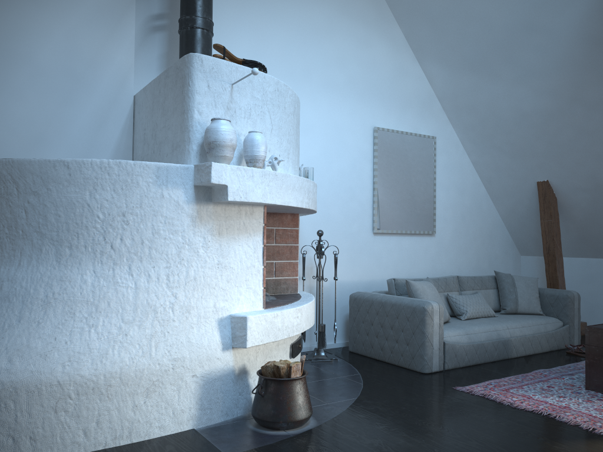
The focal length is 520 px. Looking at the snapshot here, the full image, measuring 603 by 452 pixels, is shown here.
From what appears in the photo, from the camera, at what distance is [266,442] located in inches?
116

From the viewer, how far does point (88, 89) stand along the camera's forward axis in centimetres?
406

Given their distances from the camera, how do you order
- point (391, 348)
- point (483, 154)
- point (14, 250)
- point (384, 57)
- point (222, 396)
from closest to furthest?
1. point (14, 250)
2. point (222, 396)
3. point (391, 348)
4. point (384, 57)
5. point (483, 154)

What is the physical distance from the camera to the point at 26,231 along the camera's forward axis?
301 cm

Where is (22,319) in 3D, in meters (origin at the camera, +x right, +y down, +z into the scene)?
(-1.50, 0.50, 2.80)

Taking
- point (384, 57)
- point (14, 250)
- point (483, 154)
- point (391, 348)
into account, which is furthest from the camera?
point (483, 154)

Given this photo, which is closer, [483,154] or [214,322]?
[214,322]

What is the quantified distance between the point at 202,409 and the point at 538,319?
3.89m

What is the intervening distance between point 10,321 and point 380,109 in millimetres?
4379

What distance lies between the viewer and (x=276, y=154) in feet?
12.4

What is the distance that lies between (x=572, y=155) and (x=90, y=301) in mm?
5111

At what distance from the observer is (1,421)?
8.54 ft

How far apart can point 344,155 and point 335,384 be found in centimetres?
253

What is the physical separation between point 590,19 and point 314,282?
3.53 meters

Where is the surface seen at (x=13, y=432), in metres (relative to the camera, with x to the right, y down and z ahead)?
(-1.44, 1.04, 2.62)

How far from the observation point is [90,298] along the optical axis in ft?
9.61

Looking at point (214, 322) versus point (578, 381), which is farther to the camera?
point (578, 381)

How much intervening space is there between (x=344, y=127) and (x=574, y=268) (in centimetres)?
355

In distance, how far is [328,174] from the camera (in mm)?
5521

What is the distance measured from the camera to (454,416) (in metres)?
3.39

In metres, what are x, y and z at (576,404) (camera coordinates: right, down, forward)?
(1.94, 1.25, 3.67)

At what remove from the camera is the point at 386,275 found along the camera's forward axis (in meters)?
5.93

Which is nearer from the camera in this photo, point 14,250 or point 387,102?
point 14,250
